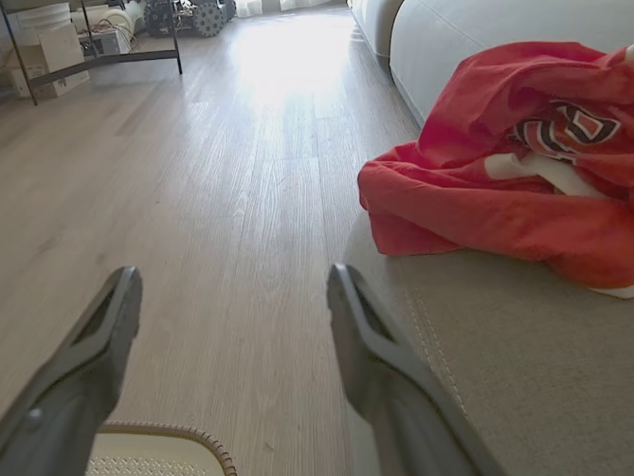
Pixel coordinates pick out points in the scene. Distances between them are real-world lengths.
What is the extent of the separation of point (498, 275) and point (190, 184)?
1050 millimetres

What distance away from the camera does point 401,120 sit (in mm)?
1539

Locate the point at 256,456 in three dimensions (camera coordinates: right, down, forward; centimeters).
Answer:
(-7.9, 27.9, 62.0)

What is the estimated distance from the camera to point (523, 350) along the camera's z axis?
0.977ft

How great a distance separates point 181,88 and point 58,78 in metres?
0.65

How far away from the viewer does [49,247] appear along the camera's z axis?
3.424ft

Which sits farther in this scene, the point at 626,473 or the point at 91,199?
the point at 91,199

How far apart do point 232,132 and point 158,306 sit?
0.87 metres

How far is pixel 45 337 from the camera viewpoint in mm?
799

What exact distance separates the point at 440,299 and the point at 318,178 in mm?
920

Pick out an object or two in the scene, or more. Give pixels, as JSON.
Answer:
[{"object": "dark-framed table", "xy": [88, 25]}]

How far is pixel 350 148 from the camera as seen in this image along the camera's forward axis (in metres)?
1.39

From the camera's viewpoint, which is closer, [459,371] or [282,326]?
[459,371]

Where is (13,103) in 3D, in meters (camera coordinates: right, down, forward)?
(-1.557, -0.688, 2.179)

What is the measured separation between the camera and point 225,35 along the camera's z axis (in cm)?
309.4

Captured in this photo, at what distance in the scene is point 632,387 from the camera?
26.5 cm

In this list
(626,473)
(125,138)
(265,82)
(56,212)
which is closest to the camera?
(626,473)

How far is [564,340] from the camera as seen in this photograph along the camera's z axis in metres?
0.29
